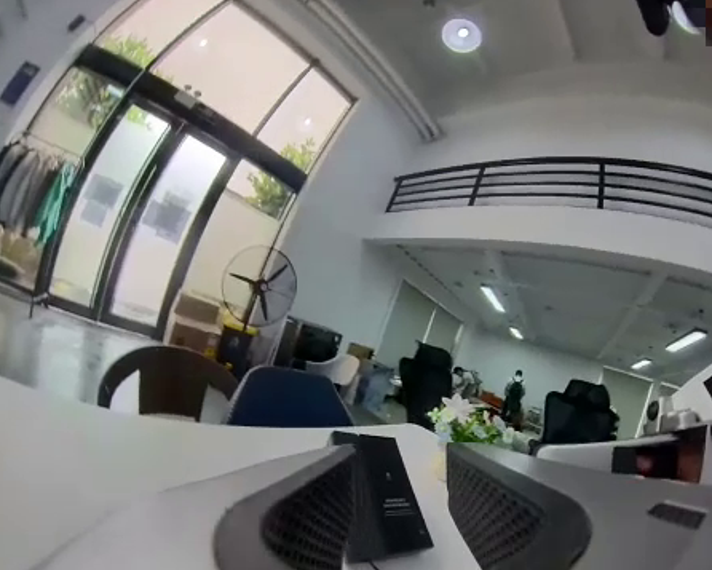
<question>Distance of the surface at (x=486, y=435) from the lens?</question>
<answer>It's about 0.383 metres away.</answer>
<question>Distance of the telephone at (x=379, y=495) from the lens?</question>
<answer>It's about 0.249 metres away.</answer>
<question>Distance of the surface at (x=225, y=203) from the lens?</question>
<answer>It's about 2.933 metres away.</answer>
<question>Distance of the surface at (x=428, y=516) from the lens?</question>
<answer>It's about 0.271 metres away.</answer>
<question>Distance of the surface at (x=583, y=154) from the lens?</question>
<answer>It's about 1.934 metres away.</answer>
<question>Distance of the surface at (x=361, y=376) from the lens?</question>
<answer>It's about 3.402 metres away.</answer>
